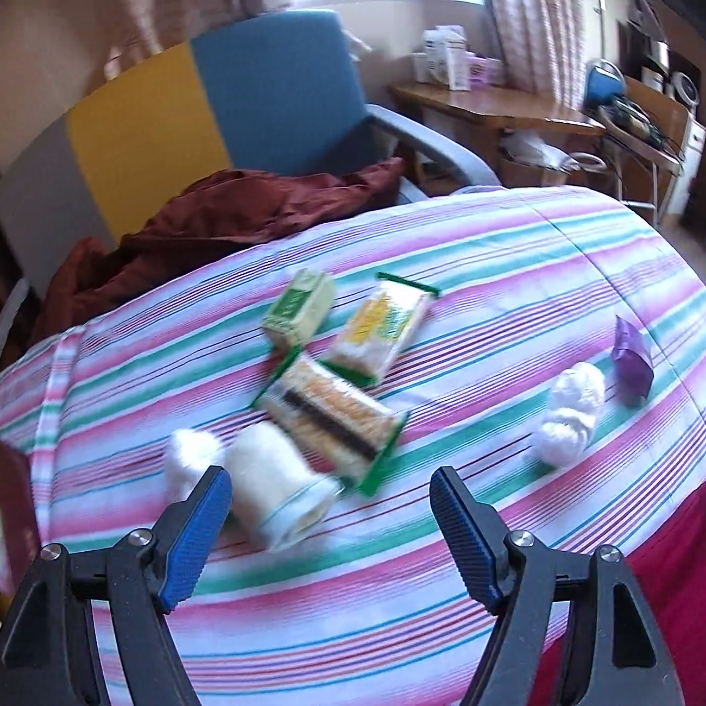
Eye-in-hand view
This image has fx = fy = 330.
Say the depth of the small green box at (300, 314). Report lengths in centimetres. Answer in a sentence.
The distance between the lens and the small green box at (300, 314) is 26.2 cm.
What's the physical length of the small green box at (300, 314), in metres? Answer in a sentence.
The overall length of the small green box at (300, 314) works out to 0.076 m.
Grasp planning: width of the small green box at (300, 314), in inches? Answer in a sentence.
The true width of the small green box at (300, 314) is 1.7 in.
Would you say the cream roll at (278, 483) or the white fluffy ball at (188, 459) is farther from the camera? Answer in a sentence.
Depth comparison of the cream roll at (278, 483) and the white fluffy ball at (188, 459): the farther is the white fluffy ball.
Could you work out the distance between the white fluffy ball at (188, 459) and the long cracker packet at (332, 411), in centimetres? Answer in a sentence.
A straight line from the white fluffy ball at (188, 459) to the long cracker packet at (332, 411) would be 10.4 cm long.
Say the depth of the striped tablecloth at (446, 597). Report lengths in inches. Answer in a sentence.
Relative to the camera, the striped tablecloth at (446, 597) sits at a depth of 6.3 in.
